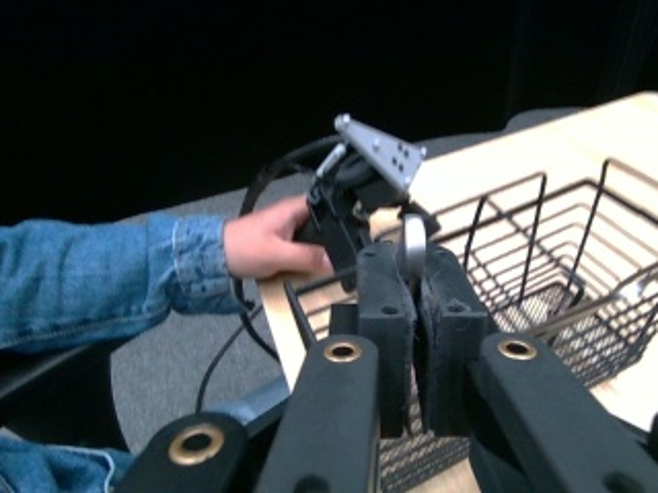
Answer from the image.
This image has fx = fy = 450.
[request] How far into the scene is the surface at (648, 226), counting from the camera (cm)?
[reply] 39.5 cm
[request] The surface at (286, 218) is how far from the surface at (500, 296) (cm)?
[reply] 19.1 cm
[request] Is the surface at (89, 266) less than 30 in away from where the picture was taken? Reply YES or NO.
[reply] YES
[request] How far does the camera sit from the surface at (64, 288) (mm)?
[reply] 375 mm
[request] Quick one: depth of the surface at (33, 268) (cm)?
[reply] 37.1 cm
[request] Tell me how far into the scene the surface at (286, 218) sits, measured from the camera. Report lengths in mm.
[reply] 390 mm
